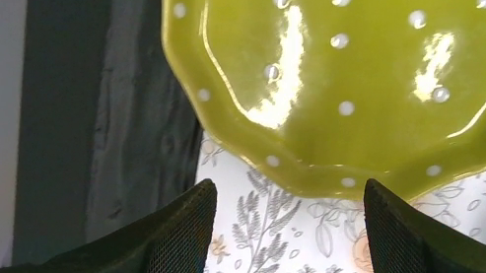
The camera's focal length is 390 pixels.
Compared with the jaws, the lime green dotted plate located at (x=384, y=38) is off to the right.
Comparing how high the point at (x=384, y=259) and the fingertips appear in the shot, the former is lower.
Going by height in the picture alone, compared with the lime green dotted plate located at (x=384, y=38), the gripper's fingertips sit lower.
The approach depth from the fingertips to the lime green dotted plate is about 8 cm.
